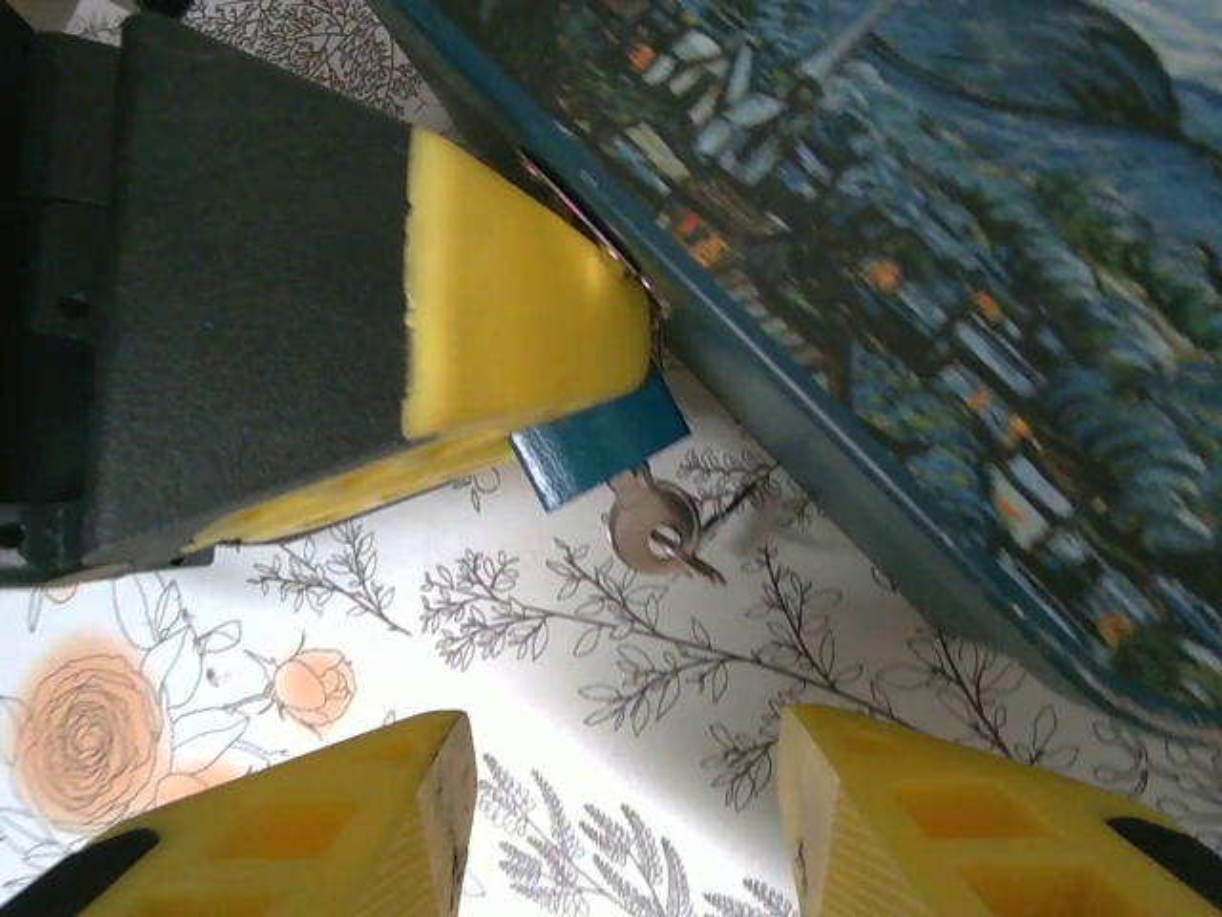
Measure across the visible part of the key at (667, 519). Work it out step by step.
Actual size ~ 1.8 cm
Edges: (661, 573), (671, 484)
Size in the image = sqrt((671 - 661)**2 + (573 - 484)**2) = 90 px
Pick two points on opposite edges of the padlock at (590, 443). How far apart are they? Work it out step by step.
Actual size ~ 2.3 cm
Edges: (528, 476), (672, 402)
Size in the image = sqrt((672 - 528)**2 + (476 - 402)**2) = 162 px
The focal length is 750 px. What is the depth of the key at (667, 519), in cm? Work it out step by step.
Depth = focal length * actual size / size in the image = 750 * 1.8 / 90 = 15.0 cm
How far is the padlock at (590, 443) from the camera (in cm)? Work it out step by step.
Depth = focal length * actual size / size in the image = 750 * 2.3 / 162 = 10.6 cm
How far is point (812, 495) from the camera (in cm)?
13.9
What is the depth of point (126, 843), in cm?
6.2
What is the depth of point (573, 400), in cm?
9.5
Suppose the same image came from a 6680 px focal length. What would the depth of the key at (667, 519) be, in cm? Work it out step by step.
Depth = focal length * actual size / size in the image = 6680 * 1.8 / 90 = 133.6 cm
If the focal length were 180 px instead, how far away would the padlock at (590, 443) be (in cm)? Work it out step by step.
Depth = focal length * actual size / size in the image = 180 * 2.3 / 162 = 2.6 cm
